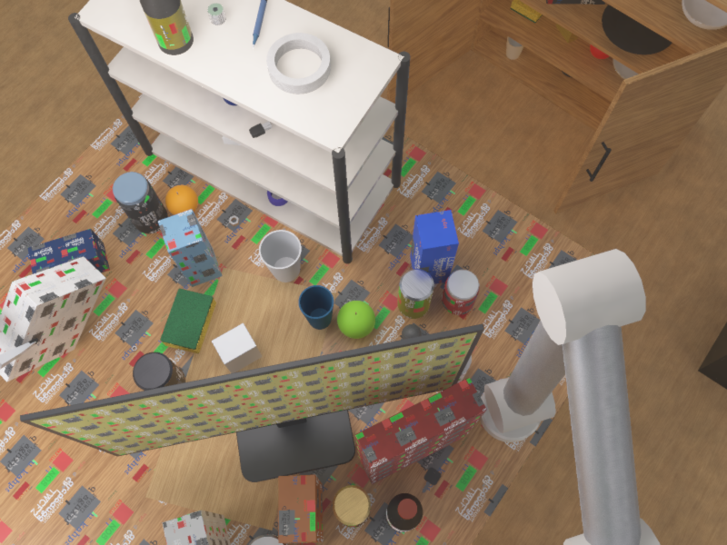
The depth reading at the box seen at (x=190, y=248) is 4.4 ft.
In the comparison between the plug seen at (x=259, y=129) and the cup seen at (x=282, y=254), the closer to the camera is the plug.
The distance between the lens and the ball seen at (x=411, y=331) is 4.7 ft.
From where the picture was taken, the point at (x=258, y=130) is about 4.2 ft away.
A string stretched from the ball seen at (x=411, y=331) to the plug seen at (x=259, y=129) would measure 1.6 ft.
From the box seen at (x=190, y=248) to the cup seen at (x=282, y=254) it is 0.7 ft.
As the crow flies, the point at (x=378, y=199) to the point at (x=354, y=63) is 1.4 ft.
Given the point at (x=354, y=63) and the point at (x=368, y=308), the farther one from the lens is the point at (x=368, y=308).
